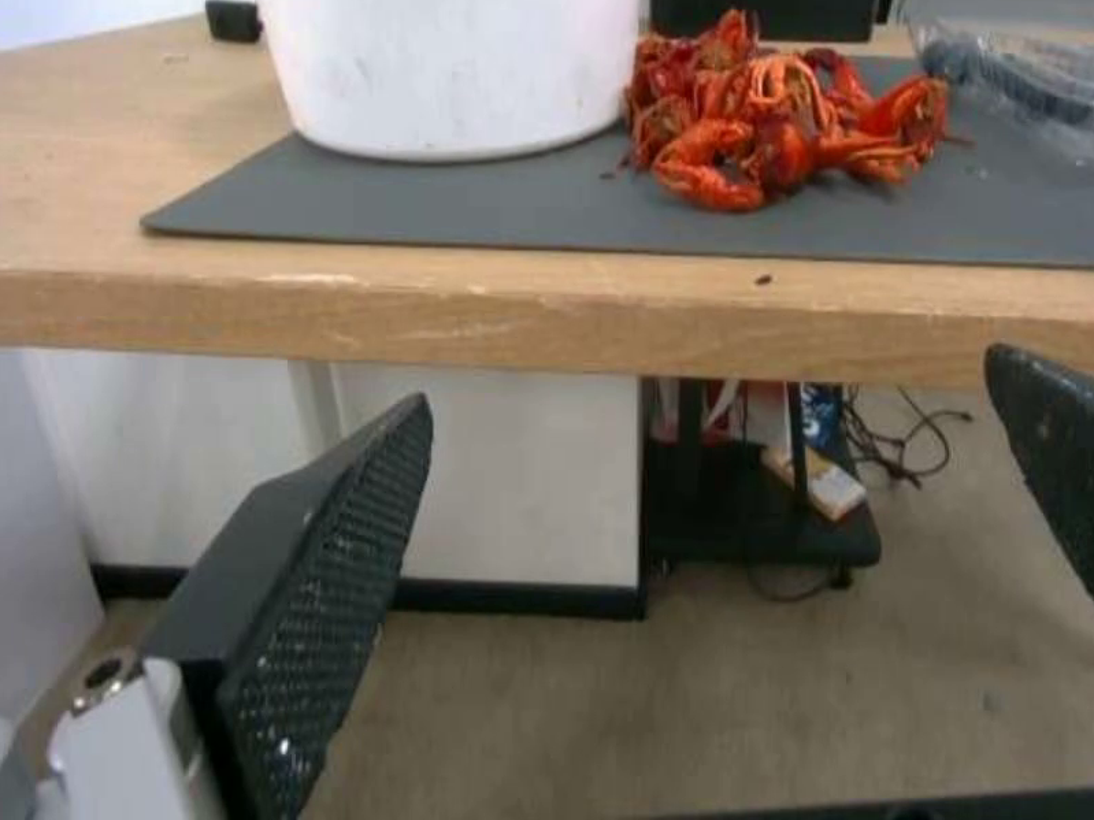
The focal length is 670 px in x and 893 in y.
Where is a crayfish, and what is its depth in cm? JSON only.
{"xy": [715, 158], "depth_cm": 27.2}
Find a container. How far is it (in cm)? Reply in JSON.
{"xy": [451, 23], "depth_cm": 28.5}
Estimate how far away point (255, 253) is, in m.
0.239
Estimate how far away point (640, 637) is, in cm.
112.1
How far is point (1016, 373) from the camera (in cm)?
10.7
